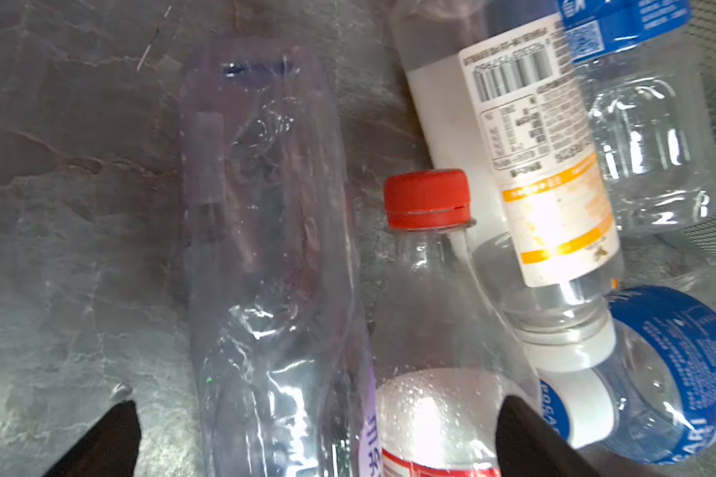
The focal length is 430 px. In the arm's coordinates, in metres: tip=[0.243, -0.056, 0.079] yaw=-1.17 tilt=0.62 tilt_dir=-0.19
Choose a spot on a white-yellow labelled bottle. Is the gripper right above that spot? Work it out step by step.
White-yellow labelled bottle: at (525, 143)
Going straight down, the gripper lands at: (240, 331)
Offset right in the picture ≈ 0.085 m
Offset up in the picture ≈ 0.064 m
Picture right, in the arm's axes = (cos(yaw), sin(yaw)) = (cos(-1.17), sin(-1.17)) = (0.390, -0.921)
Picture up, in the arm's axes = (-sin(yaw), cos(yaw)) = (0.921, 0.390)
Move = offset right · picture right + offset up · picture up = 0.085 · (0.390, -0.921) + 0.064 · (0.921, 0.390) = (0.092, -0.053) m
Target = tip + move = (0.243, -0.056) + (0.092, -0.053) = (0.335, -0.109) m
Length of the move = √(0.092² + (-0.053)²) = 0.106 m
Lined up (within 0.02 m)? 0.106 ≥ 0.02, so no
